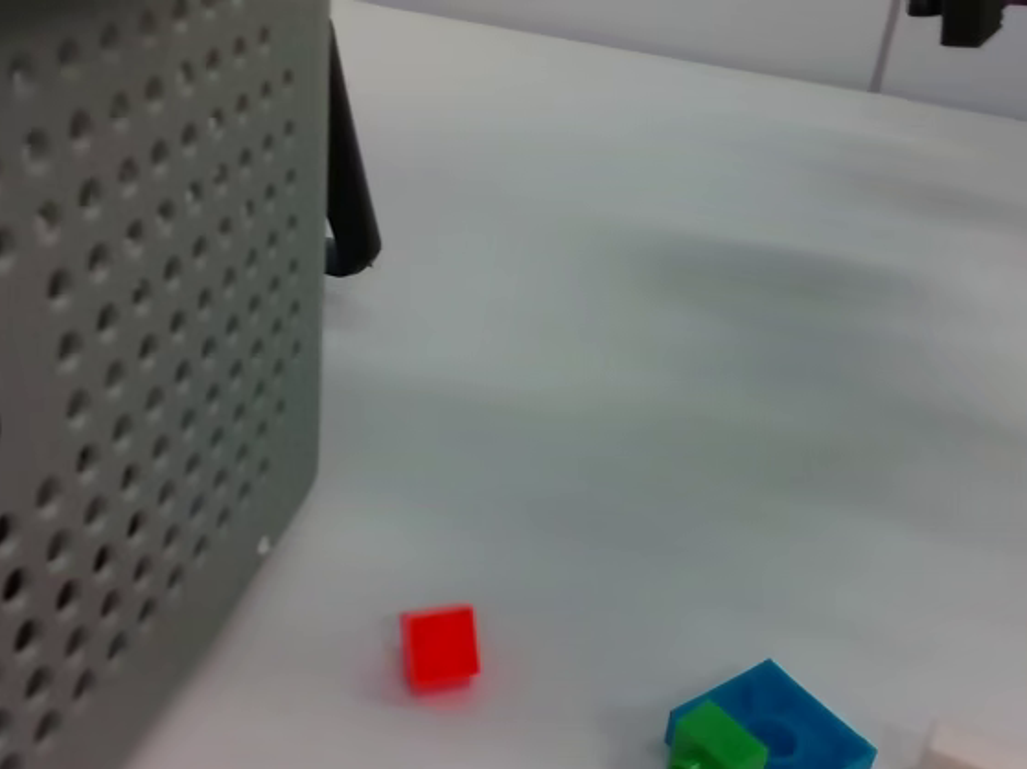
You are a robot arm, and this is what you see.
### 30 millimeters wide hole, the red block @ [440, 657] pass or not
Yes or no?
yes

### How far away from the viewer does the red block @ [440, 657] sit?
252 millimeters

